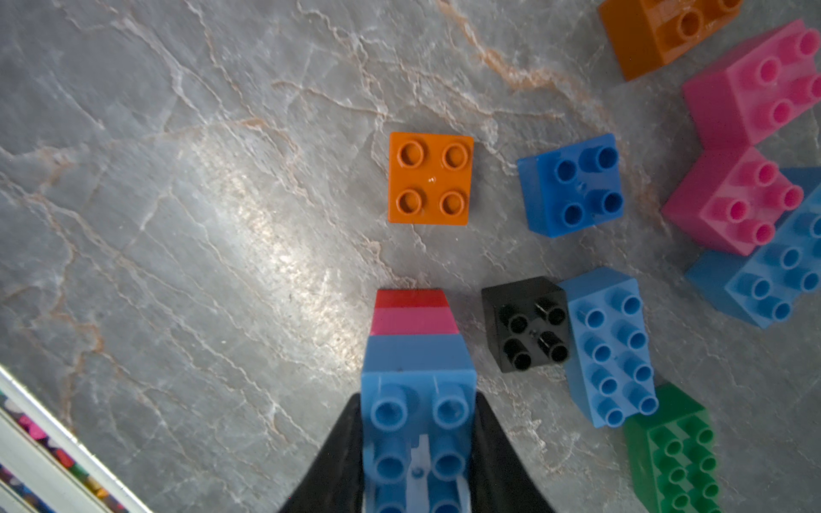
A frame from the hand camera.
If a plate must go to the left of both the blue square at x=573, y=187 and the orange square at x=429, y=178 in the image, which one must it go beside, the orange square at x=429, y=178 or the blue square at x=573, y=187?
The orange square.
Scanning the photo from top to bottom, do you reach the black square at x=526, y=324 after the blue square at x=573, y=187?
Yes.
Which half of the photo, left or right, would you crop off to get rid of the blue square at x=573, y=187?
Right.
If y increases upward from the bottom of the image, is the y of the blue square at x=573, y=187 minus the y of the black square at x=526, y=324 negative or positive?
Positive.
